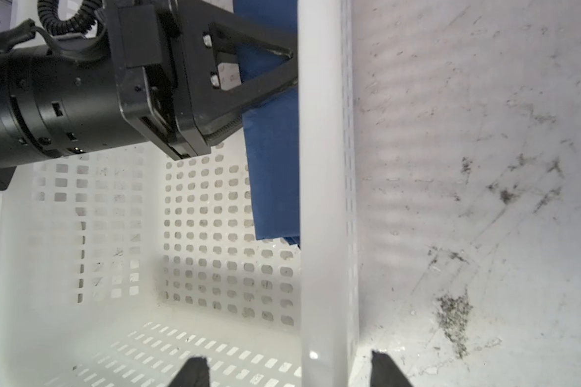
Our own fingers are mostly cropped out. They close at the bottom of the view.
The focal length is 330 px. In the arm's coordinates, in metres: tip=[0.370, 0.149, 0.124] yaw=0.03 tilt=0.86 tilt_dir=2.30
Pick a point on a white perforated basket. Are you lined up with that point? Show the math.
White perforated basket: pixel (139, 279)
Going straight down, the gripper lands at: (397, 307)
Error right in the picture ≈ -0.226 m
Error up in the picture ≈ 0.001 m
Picture right, in the arm's axes = (cos(yaw), sin(yaw)) = (cos(0.03), sin(0.03)) = (1.000, 0.030)
Picture up, in the arm's axes = (-sin(yaw), cos(yaw)) = (-0.030, 1.000)
Move = error right · picture right + error up · picture up = -0.226 · (1.000, 0.030) + 0.001 · (-0.030, 1.000) = (-0.226, -0.006) m
New position = tip + move = (0.370, 0.149) + (-0.226, -0.006) = (0.144, 0.143) m
Distance to move = √((-0.226)² + (-0.006)²) = 0.226 m
Lined up (within 0.02 m)? 0.226 ≥ 0.02, so no
